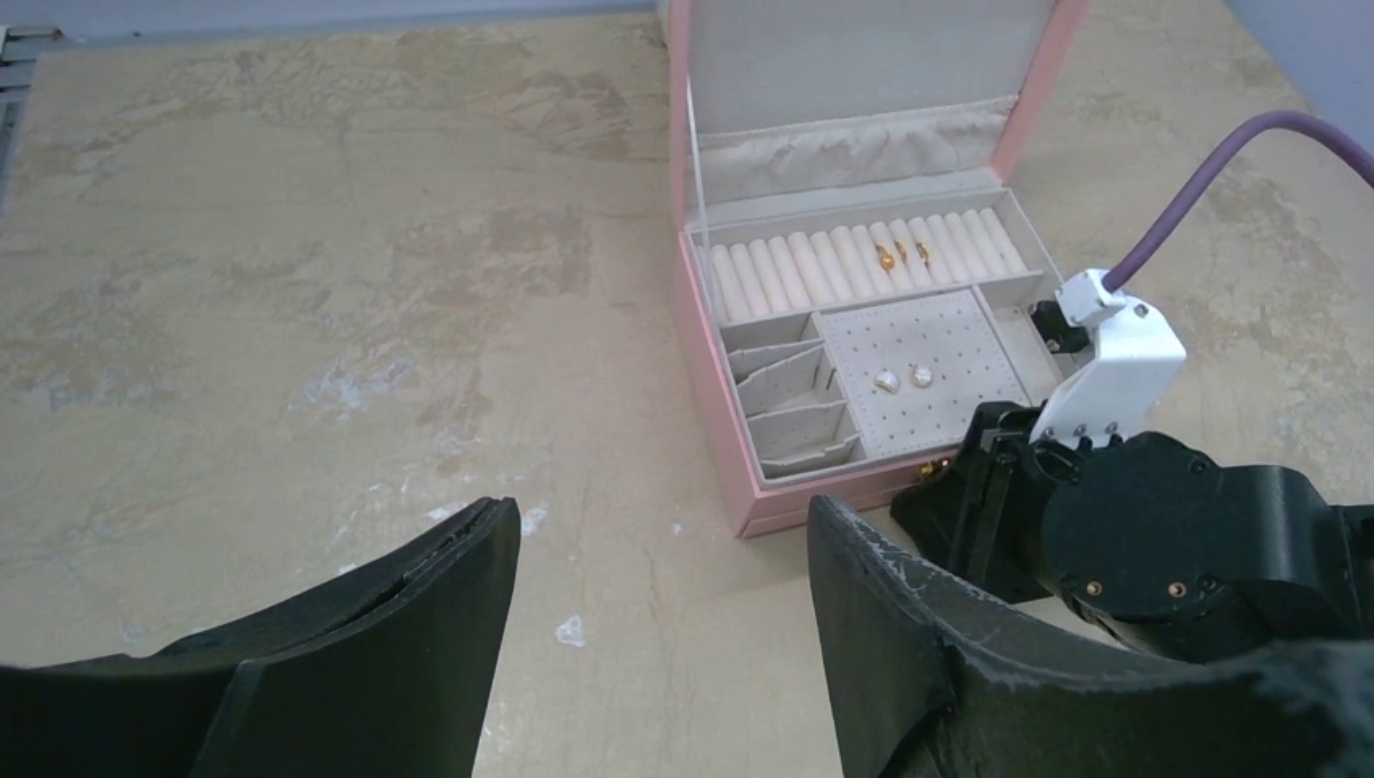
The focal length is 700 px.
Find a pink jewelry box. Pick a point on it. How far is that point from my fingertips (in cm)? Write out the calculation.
Where the fingertips would meet: pixel (660, 513), depth ~ 14.8 cm
Pink jewelry box: pixel (856, 106), depth ~ 40.7 cm
Ahead = object depth - fingertip depth = 40.7 - 14.8 = 25.9 cm
Right of the fingertips ~ 10.1 cm
Down from the fingertips ~ -19.5 cm
Straight-line distance = sqrt(ahead**2 + right**2 + down**2) = sqrt(25.9**2 + 10.1**2 + (-19.5)**2) = 34.0 cm
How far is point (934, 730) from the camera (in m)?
0.073
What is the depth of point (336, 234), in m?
0.493
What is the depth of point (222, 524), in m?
0.398
